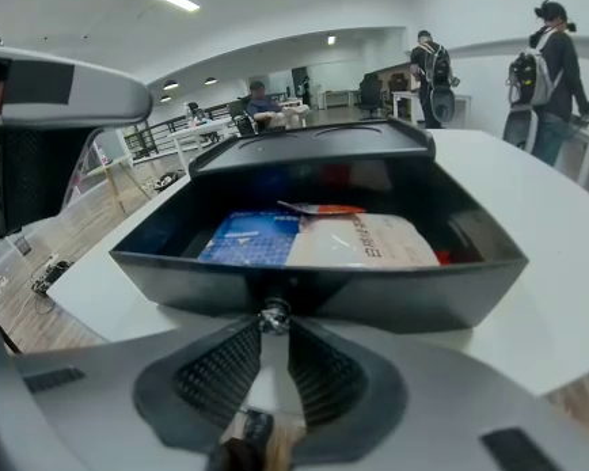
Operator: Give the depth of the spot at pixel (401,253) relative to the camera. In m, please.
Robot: 0.137 metres
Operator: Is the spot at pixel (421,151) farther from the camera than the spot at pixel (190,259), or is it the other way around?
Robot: the spot at pixel (421,151)
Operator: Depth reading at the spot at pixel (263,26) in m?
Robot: 2.732 metres
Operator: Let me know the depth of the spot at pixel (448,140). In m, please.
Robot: 0.383 metres
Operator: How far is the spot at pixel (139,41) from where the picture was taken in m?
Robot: 2.543 metres
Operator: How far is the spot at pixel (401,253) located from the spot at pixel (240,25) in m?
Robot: 4.916 metres
